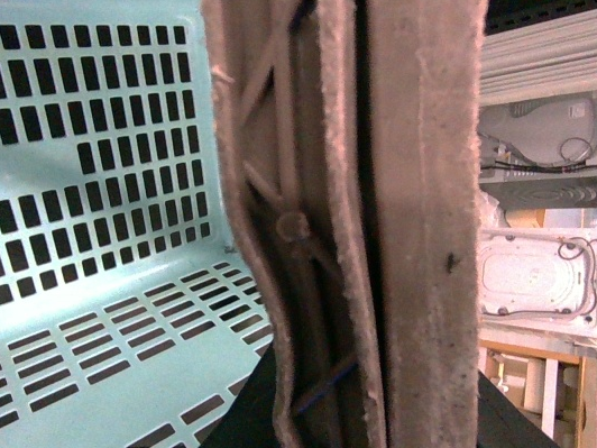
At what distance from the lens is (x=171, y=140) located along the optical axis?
0.329 meters

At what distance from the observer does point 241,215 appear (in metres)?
0.080

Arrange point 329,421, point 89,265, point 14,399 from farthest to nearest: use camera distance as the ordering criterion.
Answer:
1. point 89,265
2. point 14,399
3. point 329,421

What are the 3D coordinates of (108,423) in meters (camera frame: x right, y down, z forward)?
(-0.099, 0.104, 0.235)

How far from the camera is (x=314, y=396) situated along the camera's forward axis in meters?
0.076

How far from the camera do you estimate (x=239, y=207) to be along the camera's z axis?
0.080 meters

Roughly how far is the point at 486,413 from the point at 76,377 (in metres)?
0.255

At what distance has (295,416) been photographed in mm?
77

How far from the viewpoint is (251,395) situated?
8.3cm

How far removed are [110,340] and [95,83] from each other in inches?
6.53

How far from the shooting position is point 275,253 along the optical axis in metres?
0.081

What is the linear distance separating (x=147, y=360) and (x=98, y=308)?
7.3 centimetres

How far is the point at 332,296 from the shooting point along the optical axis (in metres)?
0.079

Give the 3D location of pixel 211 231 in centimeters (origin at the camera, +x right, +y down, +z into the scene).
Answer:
(-7.0, 0.6, 36.7)

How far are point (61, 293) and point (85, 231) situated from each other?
0.046m

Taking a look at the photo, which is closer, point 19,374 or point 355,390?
point 355,390

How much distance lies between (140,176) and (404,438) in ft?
0.949

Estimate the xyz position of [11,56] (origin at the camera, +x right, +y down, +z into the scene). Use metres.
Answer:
(-0.164, -0.096, 0.257)

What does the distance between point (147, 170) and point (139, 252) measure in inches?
2.41

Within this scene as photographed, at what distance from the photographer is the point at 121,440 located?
22.6cm

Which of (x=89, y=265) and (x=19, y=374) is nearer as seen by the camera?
(x=19, y=374)

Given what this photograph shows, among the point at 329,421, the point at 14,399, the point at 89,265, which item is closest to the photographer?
the point at 329,421

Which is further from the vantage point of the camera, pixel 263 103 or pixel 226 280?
pixel 226 280
